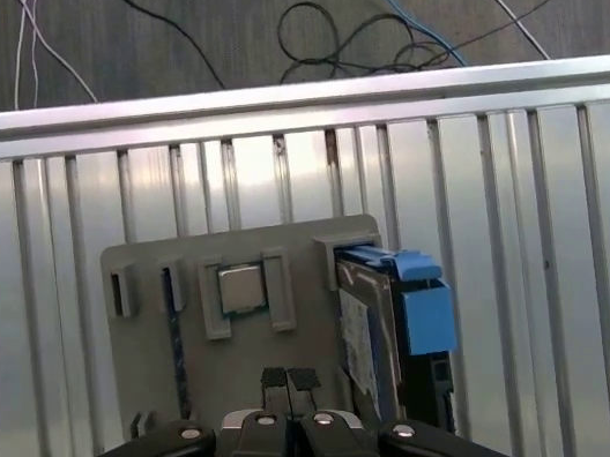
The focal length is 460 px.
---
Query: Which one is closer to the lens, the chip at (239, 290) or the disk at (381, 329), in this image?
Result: The disk.
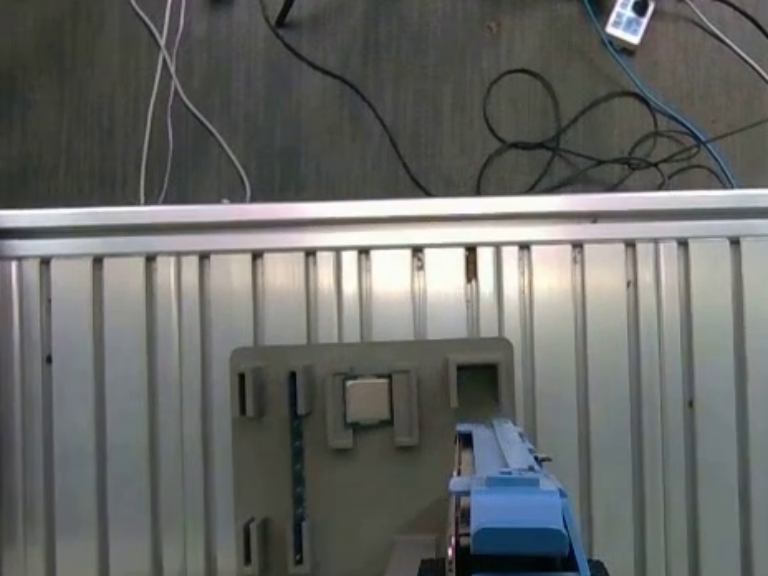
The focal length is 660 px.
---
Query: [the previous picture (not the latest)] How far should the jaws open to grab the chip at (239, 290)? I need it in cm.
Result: Approximately 3 cm.
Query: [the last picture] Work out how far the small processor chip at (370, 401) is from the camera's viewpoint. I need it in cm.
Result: Approximately 47 cm.
